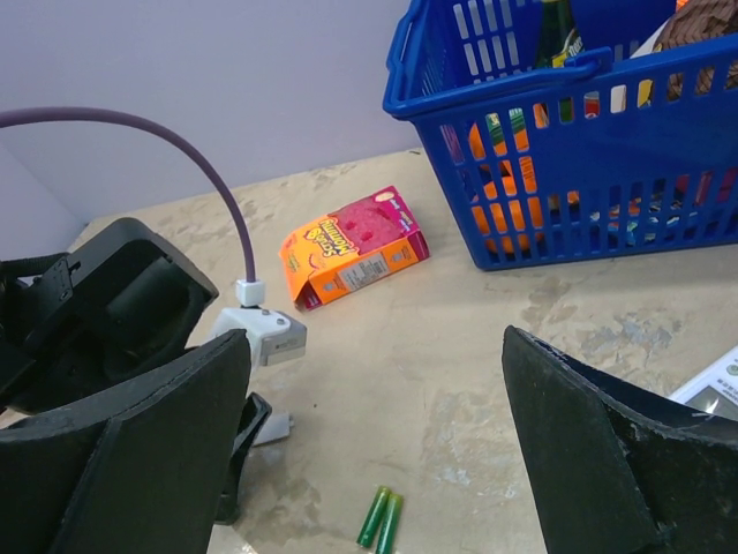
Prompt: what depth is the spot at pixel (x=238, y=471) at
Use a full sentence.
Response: The camera sees the spot at pixel (x=238, y=471) at a depth of 348 mm.

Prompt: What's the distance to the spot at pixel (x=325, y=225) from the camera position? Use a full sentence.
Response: Measured from the camera, the spot at pixel (x=325, y=225) is 539 mm away.

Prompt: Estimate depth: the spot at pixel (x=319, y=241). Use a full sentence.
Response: In this image, the depth of the spot at pixel (x=319, y=241) is roughly 519 mm.

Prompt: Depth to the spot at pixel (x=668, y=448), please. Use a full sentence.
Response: From the lens, the spot at pixel (x=668, y=448) is about 64 mm away.

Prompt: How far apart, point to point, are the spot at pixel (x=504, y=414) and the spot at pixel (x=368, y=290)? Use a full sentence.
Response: In the real scene, the spot at pixel (x=504, y=414) and the spot at pixel (x=368, y=290) are separated by 206 mm, point to point.

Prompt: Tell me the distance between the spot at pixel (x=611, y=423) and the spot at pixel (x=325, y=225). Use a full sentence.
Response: The 3D distance between the spot at pixel (x=611, y=423) and the spot at pixel (x=325, y=225) comes to 480 mm.

